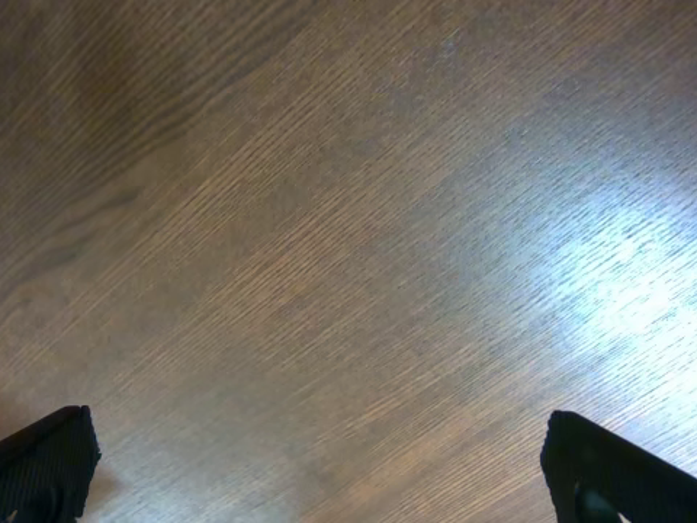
Relative to the camera, the spot at (420, 70) sits at a depth of twenty-three centimetres.
The spot at (495, 250) appears at a camera distance of twenty-six centimetres.
Between the spot at (585, 298) and the spot at (166, 48), the one more in the foreground is the spot at (166, 48).
The estimated depth of the spot at (529, 202) from the camera is twenty-five centimetres.
The spot at (240, 487) lies at roughly thirty centimetres from the camera.
The camera is separated from the spot at (400, 42) by twenty-two centimetres.
From the spot at (529, 202) to the spot at (240, 487) it is twenty-five centimetres.
